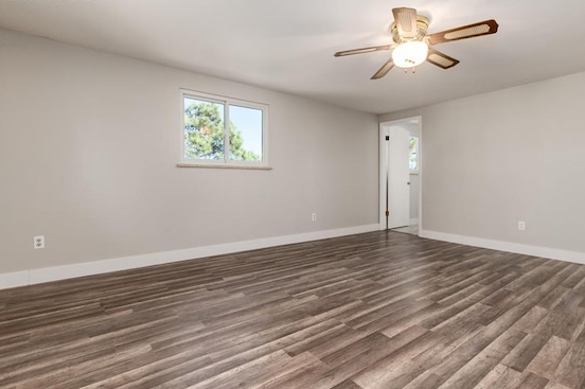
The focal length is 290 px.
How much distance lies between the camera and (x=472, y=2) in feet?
6.97

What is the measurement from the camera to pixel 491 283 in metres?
2.78

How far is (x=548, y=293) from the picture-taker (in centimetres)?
251

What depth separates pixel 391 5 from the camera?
2.20 m

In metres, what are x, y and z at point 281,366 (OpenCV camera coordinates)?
(-0.06, 0.94, 1.59)

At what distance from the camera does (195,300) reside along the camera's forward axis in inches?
99.2

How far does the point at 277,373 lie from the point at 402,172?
572 centimetres

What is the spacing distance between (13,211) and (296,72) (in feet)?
10.9

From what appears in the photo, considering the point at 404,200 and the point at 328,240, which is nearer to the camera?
the point at 328,240

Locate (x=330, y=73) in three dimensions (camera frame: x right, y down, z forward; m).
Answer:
(0.50, -1.58, 3.67)

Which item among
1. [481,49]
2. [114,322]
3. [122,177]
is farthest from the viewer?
[122,177]

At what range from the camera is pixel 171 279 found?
10.1ft

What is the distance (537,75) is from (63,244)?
598cm

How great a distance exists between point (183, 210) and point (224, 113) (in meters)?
1.47

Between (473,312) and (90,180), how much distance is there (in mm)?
3891

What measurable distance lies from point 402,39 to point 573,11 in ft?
4.50

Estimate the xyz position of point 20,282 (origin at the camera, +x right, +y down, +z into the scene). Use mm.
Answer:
(-2609, 842, 2929)

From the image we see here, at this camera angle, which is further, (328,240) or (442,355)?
(328,240)

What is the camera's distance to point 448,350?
5.54 feet

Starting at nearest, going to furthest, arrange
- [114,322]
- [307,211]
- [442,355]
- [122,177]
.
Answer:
[442,355]
[114,322]
[122,177]
[307,211]

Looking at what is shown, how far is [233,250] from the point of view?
13.7ft

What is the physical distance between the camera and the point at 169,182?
145 inches

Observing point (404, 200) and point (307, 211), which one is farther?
point (404, 200)
